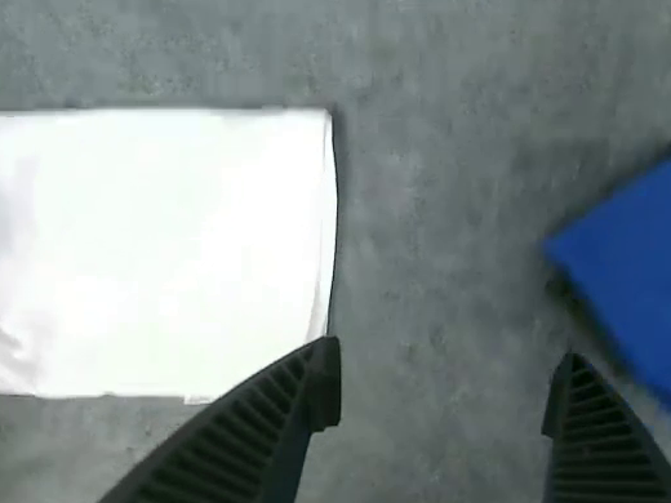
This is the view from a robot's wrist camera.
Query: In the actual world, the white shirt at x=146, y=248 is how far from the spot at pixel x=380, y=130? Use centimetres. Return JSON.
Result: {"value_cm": 12.5}
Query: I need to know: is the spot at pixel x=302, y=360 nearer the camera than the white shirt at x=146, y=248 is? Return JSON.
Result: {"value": true}
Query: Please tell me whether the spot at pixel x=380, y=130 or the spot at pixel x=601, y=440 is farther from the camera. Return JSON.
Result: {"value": "spot at pixel x=380, y=130"}
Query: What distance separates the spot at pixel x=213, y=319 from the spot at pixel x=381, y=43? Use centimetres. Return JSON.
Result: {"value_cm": 15.7}
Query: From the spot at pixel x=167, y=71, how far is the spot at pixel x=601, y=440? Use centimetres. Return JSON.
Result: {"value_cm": 26.6}
